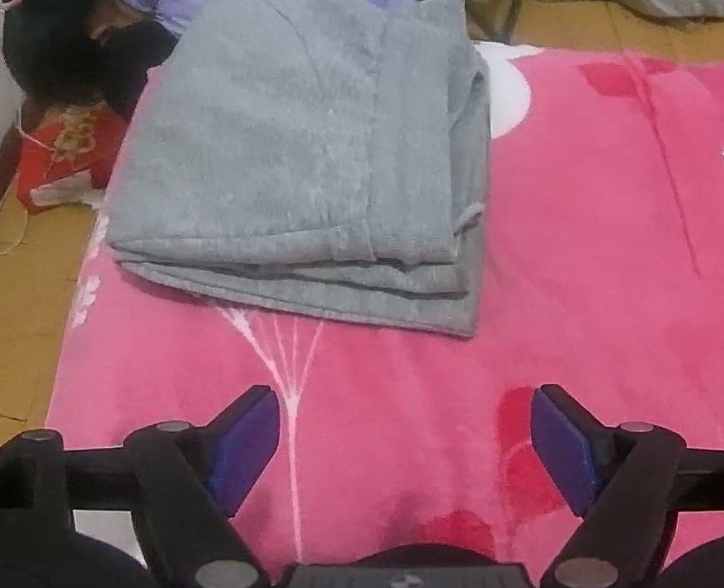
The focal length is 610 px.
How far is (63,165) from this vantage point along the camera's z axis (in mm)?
1108

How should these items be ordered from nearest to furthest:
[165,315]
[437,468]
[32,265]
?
[437,468] < [165,315] < [32,265]

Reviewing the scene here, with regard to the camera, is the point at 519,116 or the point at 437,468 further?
the point at 519,116

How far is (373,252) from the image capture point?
0.346m

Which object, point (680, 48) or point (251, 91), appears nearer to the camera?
point (251, 91)

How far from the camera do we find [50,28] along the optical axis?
0.667m

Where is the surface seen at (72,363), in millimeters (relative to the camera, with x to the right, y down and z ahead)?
(-212, 53, 411)

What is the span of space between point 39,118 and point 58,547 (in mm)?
1428

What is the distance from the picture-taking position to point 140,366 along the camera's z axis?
391mm

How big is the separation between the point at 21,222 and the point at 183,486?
1261 millimetres

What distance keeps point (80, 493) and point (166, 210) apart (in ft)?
1.025

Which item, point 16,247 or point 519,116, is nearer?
point 519,116

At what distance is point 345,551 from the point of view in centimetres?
32.1

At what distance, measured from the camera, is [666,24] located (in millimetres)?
1215

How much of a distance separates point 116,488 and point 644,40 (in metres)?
1.422

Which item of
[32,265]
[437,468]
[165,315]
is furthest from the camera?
[32,265]

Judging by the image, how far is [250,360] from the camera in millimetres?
380

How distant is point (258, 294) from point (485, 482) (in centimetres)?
17.7

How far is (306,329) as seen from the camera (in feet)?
1.251

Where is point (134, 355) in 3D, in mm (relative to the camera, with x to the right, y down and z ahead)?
(-155, 43, 395)

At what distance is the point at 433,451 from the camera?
1.103ft

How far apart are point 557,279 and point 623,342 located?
2.29 inches

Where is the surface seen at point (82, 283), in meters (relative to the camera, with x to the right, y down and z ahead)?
(-0.222, -0.006, 0.450)
